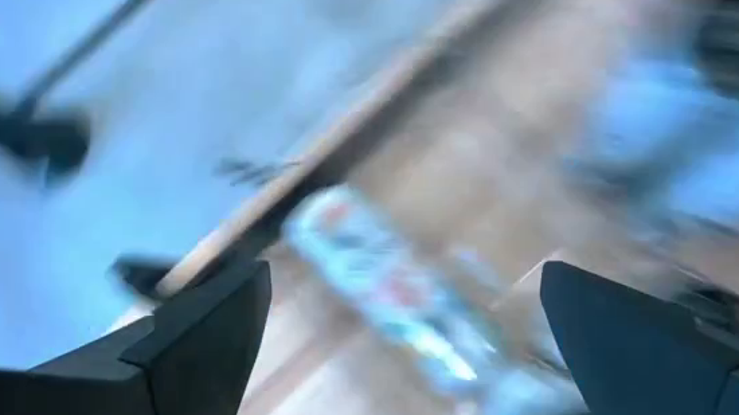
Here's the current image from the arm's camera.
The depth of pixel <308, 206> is 33 cm.
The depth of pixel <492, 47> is 36 cm.
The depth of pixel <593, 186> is 32 cm.
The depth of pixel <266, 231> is 35 cm.
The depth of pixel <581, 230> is 32 cm.
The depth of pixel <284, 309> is 34 cm.
